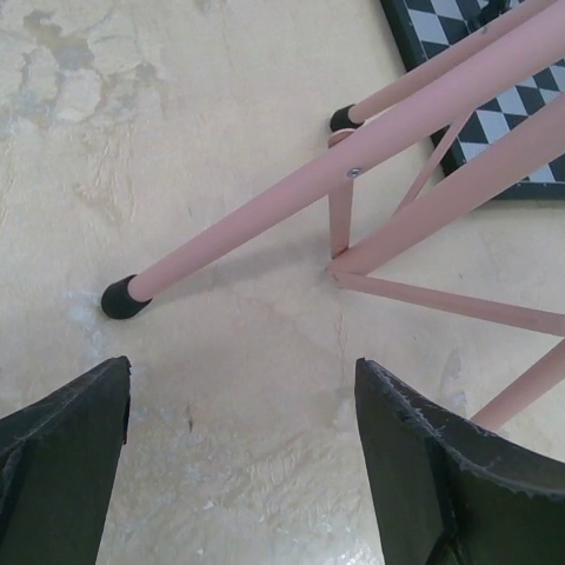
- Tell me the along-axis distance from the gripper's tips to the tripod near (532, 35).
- Still 8.2 centimetres.
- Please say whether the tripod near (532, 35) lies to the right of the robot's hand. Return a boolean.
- true
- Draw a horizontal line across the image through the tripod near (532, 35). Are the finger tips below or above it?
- The finger tips appear below the tripod near (532, 35) in the image.
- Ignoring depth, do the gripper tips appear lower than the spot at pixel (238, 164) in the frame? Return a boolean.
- True.
